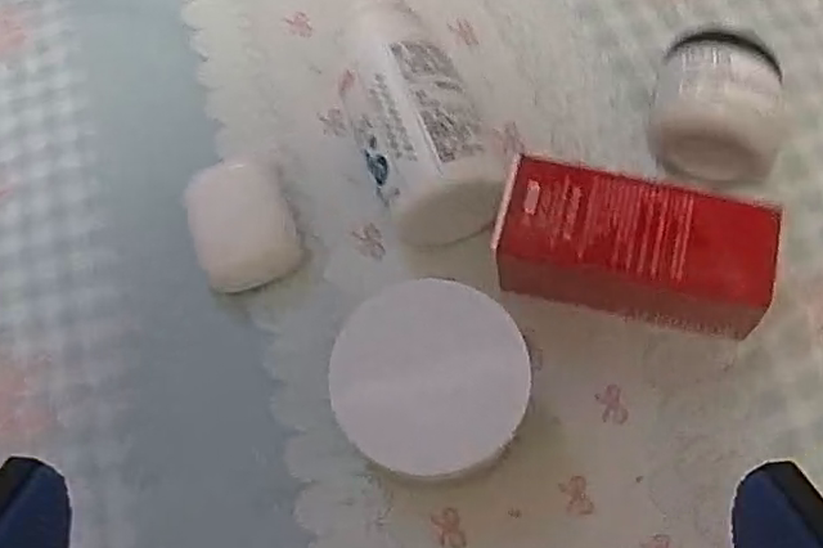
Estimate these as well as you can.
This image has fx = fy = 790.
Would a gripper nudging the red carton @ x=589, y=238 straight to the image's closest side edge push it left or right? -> right
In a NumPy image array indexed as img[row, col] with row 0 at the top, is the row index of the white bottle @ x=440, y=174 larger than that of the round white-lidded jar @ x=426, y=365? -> no
